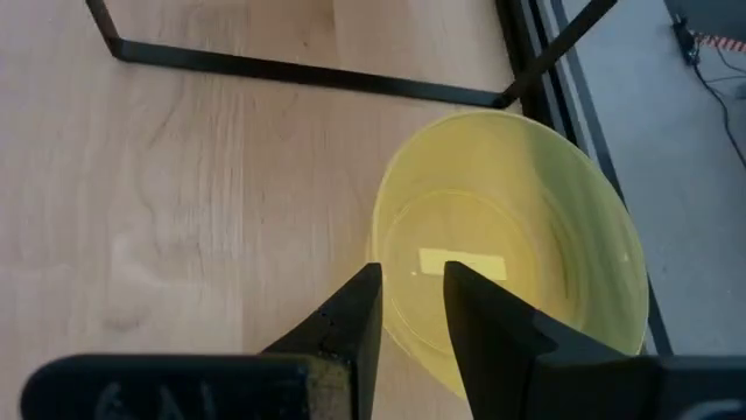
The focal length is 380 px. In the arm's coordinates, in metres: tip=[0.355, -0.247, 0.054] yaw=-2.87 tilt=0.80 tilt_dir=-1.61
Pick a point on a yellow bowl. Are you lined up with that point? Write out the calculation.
Yellow bowl: pixel (512, 244)
Spot straight below the gripper: (355, 307)
Offset right in the picture ≈ 0.073 m
Offset up in the picture ≈ 0.032 m
Picture right, in the arm's axes = (cos(yaw), sin(yaw)) = (cos(-2.87), sin(-2.87)) = (-0.963, -0.268)
Picture up, in the arm's axes = (-sin(yaw), cos(yaw)) = (0.268, -0.963)
Move = offset right · picture right + offset up · picture up = 0.073 · (-0.963, -0.268) + 0.032 · (0.268, -0.963) = (-0.062, -0.050) m
Target = tip + move = (0.355, -0.247) + (-0.062, -0.050) = (0.293, -0.297) m
Length of the move = √((-0.062)² + (-0.050)²) = 0.080 m
Lined up (within 0.02 m)? 0.080 ≥ 0.02, so no
